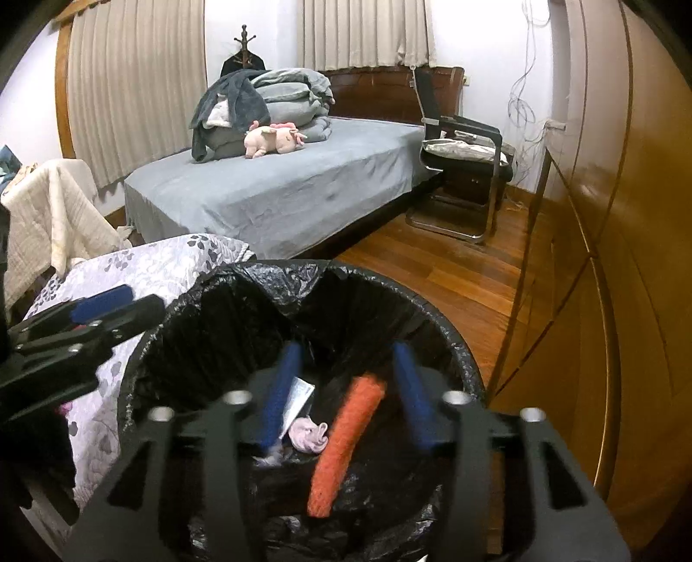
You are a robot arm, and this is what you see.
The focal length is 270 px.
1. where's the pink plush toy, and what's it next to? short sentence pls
The pink plush toy is on the bed, next to a pile of folded grey bedding.
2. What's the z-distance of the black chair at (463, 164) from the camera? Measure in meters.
The depth is 1.115 m.
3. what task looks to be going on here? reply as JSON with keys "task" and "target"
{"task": "picking up or dropping an item at a lined bin", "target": "fuzzy orange stick-shaped object"}
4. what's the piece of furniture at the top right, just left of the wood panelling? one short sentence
It's a black chair with armrests and a cushion on the seat.
